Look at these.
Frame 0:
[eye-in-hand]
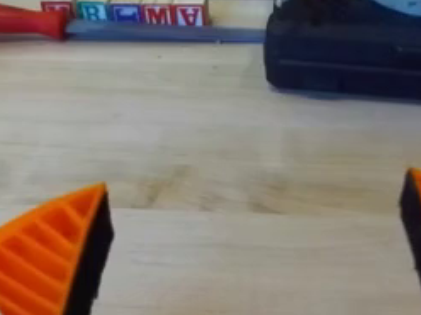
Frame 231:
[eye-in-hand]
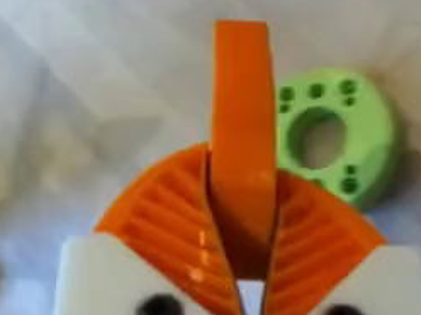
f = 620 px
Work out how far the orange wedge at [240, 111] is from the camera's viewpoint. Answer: About 7.2 inches
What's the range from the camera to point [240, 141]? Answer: About 7.0 inches
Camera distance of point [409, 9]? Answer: About 14.3 inches
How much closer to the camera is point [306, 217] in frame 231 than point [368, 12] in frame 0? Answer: 12.2 inches
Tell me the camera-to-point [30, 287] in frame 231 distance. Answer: About 18.1 inches
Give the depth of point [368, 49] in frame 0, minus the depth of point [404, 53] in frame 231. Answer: 4.3 inches
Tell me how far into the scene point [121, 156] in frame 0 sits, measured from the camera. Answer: About 17.9 inches
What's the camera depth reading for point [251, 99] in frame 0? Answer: About 19.8 inches
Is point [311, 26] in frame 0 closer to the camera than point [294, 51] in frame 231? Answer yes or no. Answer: No
